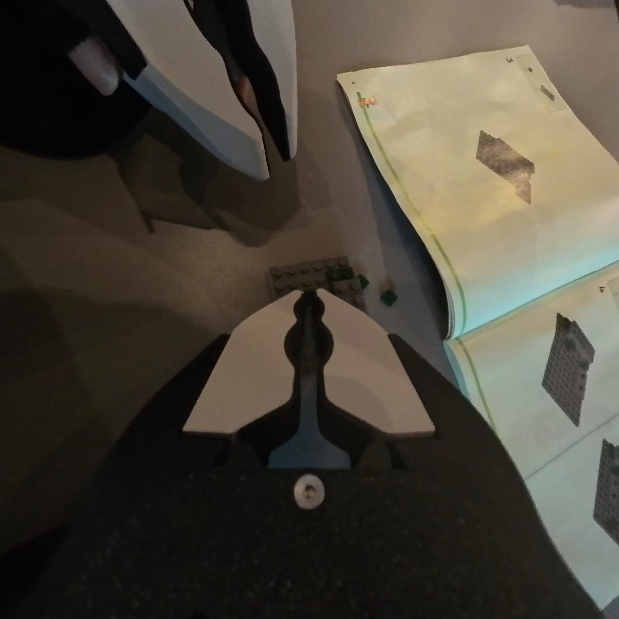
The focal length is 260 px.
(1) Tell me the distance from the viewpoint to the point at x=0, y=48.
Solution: 121 mm or so.
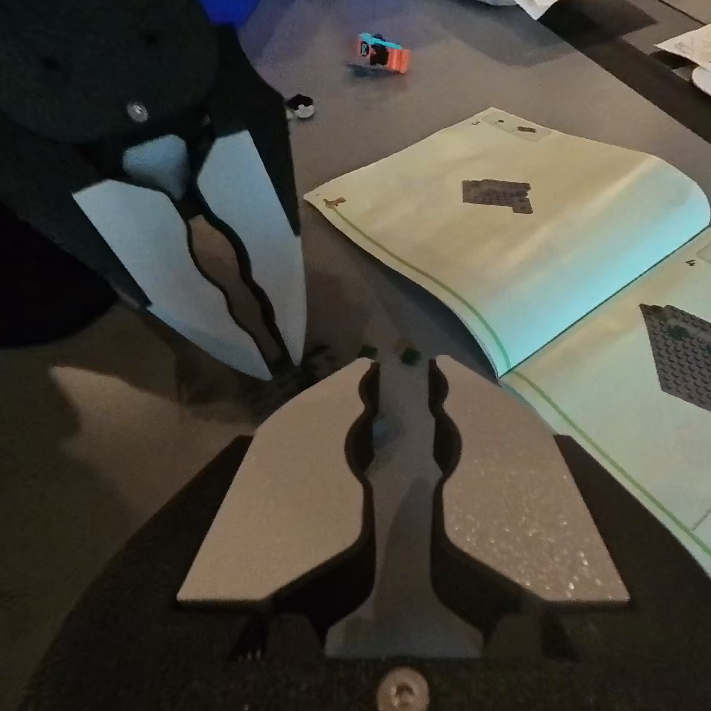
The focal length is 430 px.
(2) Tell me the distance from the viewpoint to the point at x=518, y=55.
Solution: 401 mm or so.
